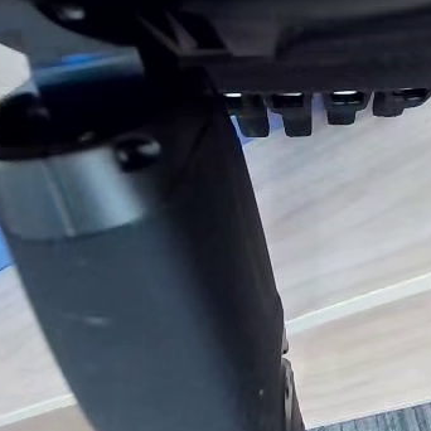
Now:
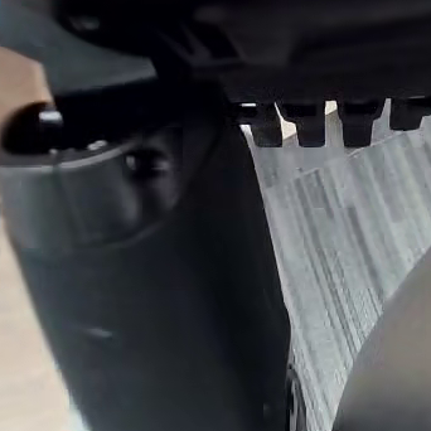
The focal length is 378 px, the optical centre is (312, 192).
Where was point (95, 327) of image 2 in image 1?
on the gripper
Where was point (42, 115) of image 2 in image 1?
on the gripper
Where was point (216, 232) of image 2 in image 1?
on the gripper
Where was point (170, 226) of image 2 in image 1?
on the gripper
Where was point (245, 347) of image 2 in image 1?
on the gripper
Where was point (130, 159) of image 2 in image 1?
on the gripper
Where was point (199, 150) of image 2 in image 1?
on the gripper
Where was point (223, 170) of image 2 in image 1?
on the gripper
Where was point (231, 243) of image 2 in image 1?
on the gripper
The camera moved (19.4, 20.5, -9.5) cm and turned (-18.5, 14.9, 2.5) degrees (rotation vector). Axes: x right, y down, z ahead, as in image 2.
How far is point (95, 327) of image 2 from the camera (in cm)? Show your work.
In image 1: it moves with the camera, so can't triangulate
Estimated depth ~ 5.1 cm
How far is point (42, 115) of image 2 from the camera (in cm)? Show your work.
In image 1: it moves with the camera, so can't triangulate
Estimated depth ~ 5.0 cm
